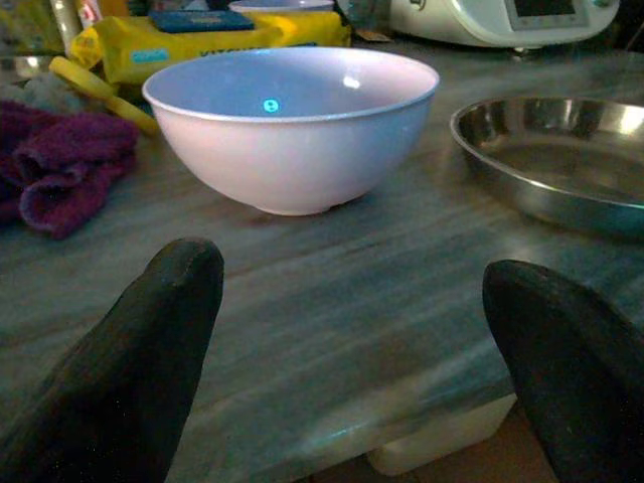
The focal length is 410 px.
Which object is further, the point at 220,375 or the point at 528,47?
the point at 528,47

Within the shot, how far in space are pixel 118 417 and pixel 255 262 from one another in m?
0.121

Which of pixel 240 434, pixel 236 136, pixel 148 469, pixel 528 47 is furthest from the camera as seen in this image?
pixel 528 47

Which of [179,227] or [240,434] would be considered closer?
[240,434]

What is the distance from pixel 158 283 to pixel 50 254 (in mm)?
147

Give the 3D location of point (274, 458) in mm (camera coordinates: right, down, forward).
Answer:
(-15, 58, 109)

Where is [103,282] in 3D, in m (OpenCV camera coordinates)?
(-0.094, 0.017, 0.168)

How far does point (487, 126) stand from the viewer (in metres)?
0.260

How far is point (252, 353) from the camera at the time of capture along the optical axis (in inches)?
5.38

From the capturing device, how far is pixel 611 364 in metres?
0.062

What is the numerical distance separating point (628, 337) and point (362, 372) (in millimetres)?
80

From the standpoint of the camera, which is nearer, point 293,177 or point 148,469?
point 148,469

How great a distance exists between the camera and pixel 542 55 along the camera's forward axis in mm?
479

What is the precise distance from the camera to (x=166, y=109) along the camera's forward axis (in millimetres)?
150

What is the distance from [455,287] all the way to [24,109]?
0.273 m

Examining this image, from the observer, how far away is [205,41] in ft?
1.135

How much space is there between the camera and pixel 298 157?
0.151m

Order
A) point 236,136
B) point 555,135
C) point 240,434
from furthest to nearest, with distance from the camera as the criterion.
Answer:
point 555,135
point 236,136
point 240,434

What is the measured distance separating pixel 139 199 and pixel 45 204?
0.044 m

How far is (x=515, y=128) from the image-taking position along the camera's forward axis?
26.6 cm

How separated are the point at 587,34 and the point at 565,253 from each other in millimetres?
487

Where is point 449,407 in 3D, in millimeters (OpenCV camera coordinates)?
(36, 50, 122)

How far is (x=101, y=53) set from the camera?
1.011 ft
